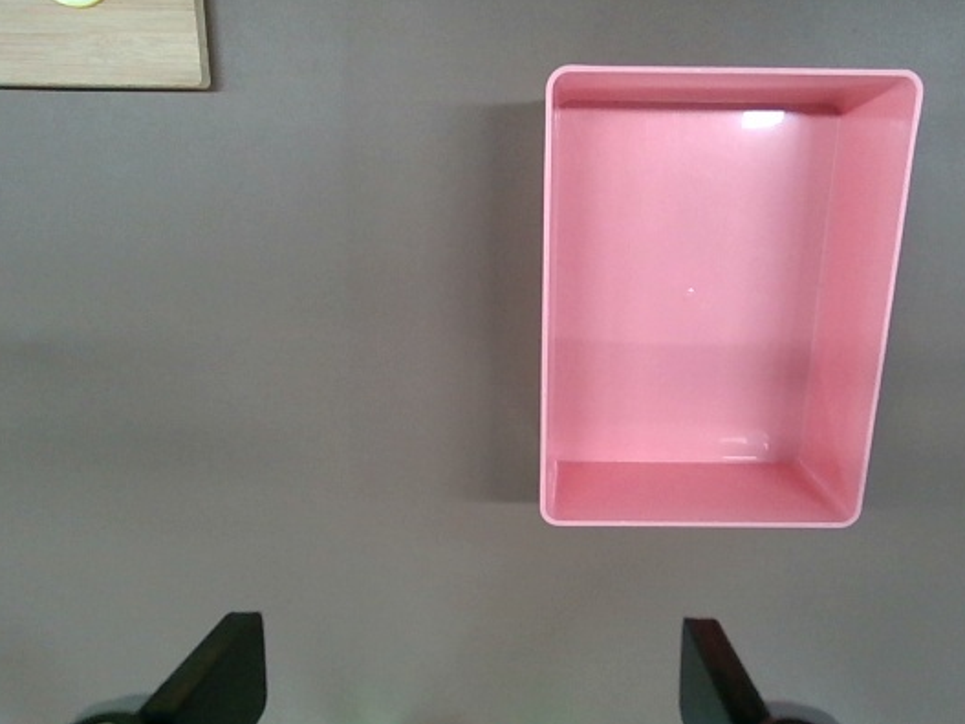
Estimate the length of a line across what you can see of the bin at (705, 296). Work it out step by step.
Actual span ≈ 32.1 cm
Edges: (727, 524), (734, 67)
Span in the image = √((734 − 727)² + (524 − 67)²) = 457 px
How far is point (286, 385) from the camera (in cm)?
60.8
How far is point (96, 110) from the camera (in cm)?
54.8
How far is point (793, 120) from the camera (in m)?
0.545
